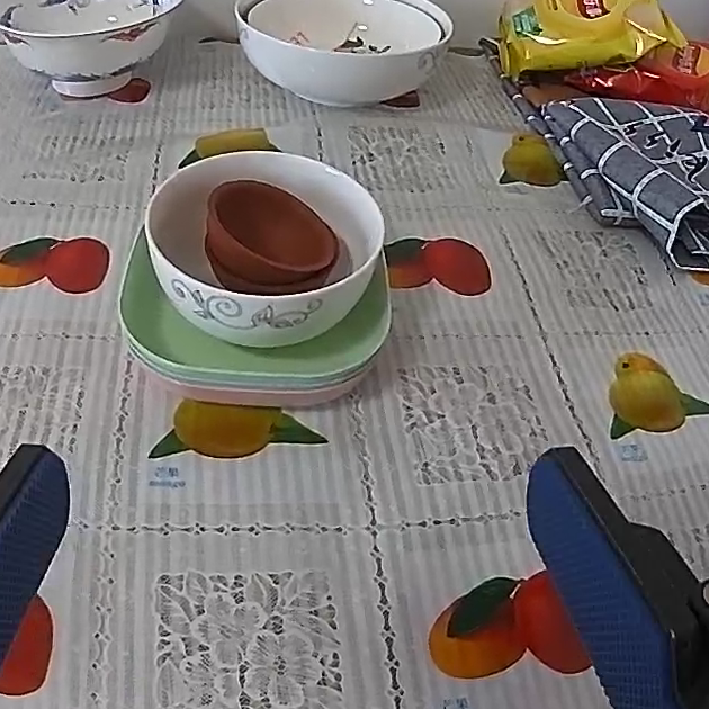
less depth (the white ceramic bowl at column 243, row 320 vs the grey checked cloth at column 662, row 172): The white ceramic bowl
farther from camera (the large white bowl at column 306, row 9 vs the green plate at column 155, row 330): The large white bowl
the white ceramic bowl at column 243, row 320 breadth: 0.119 m
